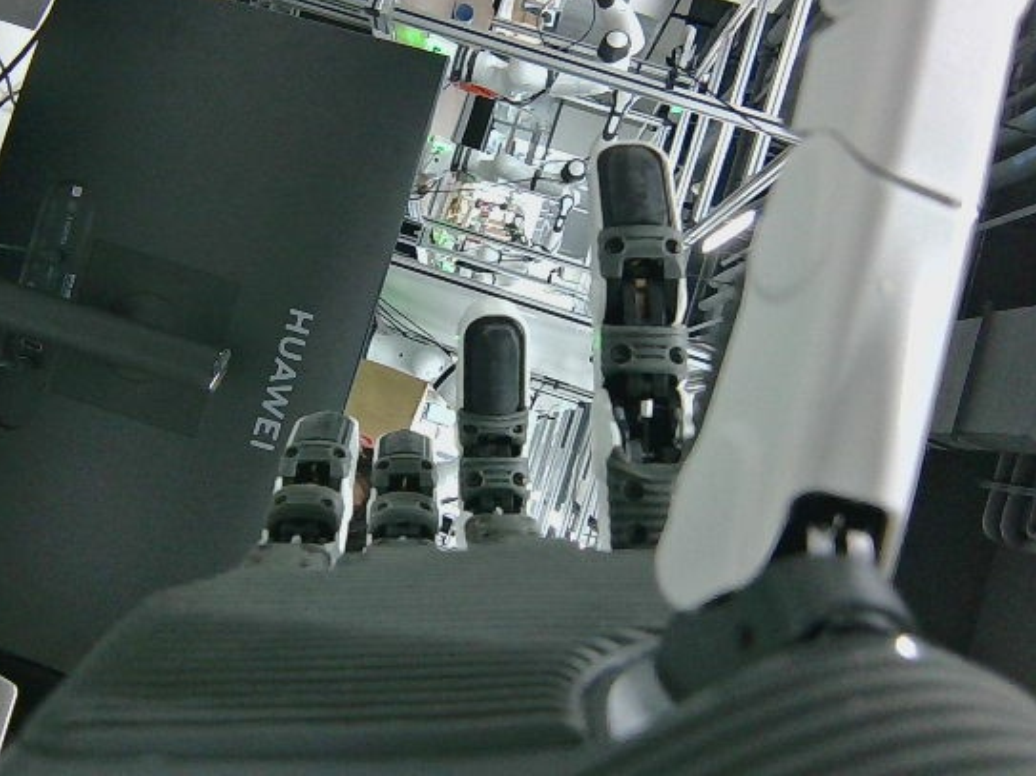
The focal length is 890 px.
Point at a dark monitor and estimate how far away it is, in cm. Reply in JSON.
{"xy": [239, 142], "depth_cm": 66.2}
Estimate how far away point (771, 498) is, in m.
0.076
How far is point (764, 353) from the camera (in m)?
0.080
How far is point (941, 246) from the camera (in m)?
0.075
